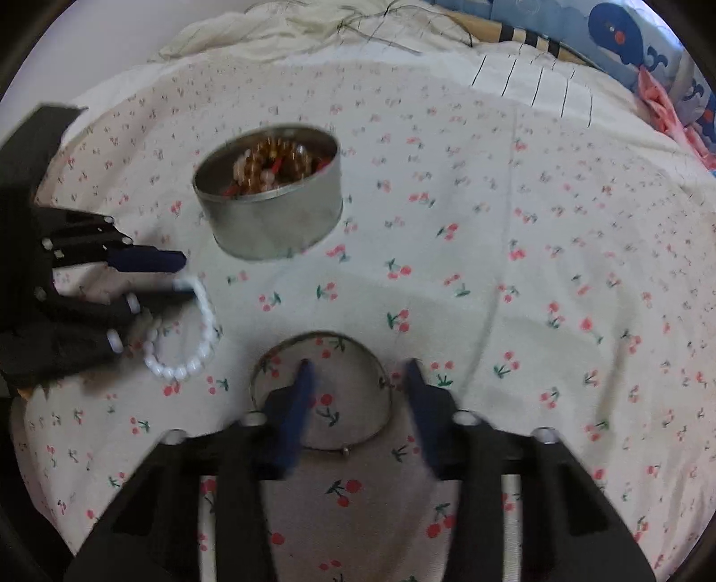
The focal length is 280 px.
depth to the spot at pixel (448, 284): 13.9cm.
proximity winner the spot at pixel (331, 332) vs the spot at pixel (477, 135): The spot at pixel (331, 332).
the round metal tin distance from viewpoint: 14.3cm.
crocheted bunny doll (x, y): No crocheted bunny doll in view.
